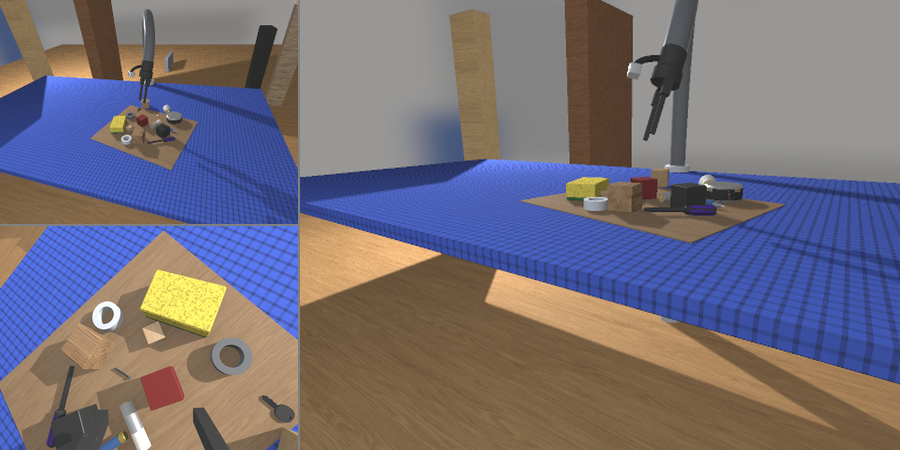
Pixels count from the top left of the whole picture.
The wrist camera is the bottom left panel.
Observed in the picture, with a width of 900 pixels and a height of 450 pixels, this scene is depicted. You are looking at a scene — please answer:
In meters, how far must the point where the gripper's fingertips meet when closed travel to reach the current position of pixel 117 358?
0.17

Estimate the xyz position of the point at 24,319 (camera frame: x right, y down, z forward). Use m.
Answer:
(-0.273, -0.041, 0.359)

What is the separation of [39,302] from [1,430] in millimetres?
263

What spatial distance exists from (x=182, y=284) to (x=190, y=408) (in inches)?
7.36

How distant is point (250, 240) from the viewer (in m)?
0.28

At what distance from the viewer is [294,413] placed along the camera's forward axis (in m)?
0.21

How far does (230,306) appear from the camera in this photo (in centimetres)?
26.2

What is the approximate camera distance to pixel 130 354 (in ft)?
0.94

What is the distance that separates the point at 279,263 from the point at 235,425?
25.5cm

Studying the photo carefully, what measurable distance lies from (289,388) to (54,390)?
377 mm

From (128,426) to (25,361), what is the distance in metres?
0.25

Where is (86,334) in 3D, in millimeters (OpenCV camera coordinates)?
(-96, -5, 252)

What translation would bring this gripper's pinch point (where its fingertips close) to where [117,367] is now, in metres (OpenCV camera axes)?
(-0.056, -0.006, 0.159)

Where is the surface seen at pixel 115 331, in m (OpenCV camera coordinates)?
(-0.061, -0.012, 0.300)

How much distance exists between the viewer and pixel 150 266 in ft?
1.01

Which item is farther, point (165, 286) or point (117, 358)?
point (117, 358)

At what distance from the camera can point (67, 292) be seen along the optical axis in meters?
0.34

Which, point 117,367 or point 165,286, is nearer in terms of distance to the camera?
point 165,286

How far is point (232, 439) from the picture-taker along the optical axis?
22.7 centimetres

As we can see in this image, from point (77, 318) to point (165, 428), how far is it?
254 mm

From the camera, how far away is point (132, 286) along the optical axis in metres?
0.31

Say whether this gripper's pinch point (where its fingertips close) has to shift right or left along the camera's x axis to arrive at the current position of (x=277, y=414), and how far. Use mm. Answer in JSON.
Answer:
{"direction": "right", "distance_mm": 169}

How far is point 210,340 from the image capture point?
25.9 centimetres
